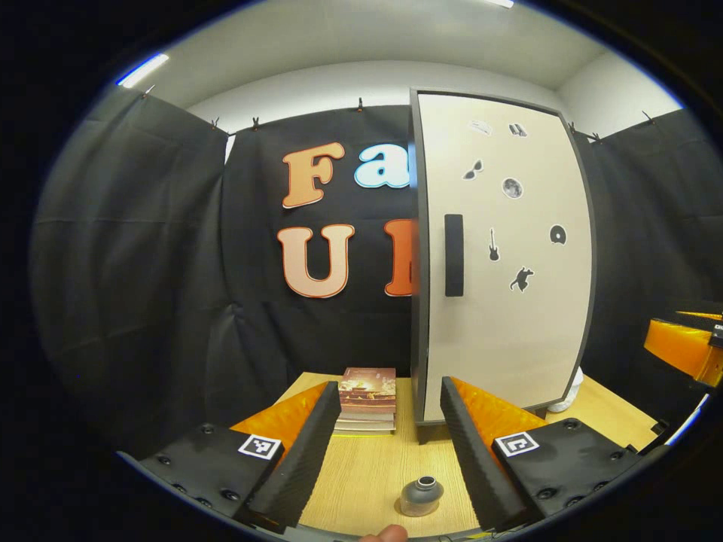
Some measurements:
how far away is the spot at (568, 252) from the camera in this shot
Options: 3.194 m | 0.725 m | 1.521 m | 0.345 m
0.345 m
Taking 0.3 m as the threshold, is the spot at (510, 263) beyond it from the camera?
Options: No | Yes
Yes
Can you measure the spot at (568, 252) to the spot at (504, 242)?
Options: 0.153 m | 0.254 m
0.153 m
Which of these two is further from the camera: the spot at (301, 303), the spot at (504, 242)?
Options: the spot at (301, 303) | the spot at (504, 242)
the spot at (301, 303)
